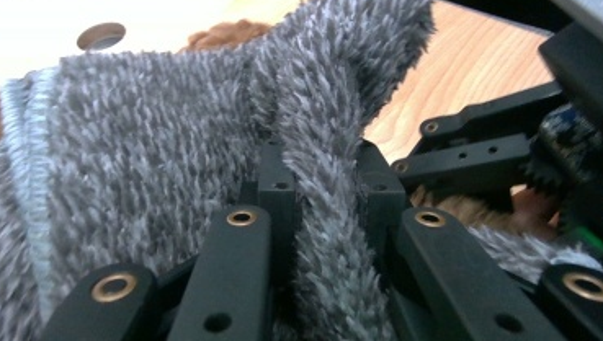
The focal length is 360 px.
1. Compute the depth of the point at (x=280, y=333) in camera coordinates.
84 mm.
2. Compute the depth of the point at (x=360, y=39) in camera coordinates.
97 mm.
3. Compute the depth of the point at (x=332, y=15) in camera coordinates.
99 mm.
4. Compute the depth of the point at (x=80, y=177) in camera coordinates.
99 mm.
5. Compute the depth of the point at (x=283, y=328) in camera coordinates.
84 mm.
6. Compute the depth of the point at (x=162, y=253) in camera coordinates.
91 mm.
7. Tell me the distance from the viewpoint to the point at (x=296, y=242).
84 mm.
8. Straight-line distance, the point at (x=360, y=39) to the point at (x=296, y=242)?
57 mm.
